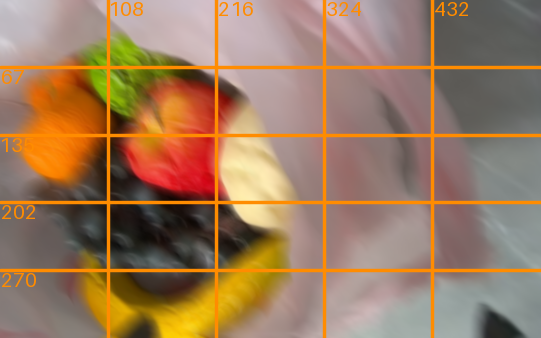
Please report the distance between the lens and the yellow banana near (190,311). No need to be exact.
225 millimeters from the camera.
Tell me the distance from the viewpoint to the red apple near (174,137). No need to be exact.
Close to 225 millimeters.
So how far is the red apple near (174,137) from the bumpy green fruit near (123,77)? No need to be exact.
50 millimeters
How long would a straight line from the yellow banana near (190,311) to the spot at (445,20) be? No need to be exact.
Around 204 millimeters, point to point.
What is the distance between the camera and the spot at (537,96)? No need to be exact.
I'd say 188 millimeters.
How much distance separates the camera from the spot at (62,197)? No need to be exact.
270 millimeters or so.
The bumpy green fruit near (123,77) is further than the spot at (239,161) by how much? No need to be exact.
About 53 millimeters further away.
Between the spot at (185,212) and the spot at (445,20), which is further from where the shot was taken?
The spot at (185,212) is more distant.
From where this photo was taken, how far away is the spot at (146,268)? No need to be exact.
About 258 millimeters.
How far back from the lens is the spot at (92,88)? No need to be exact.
It's roughly 258 millimeters from the lens.
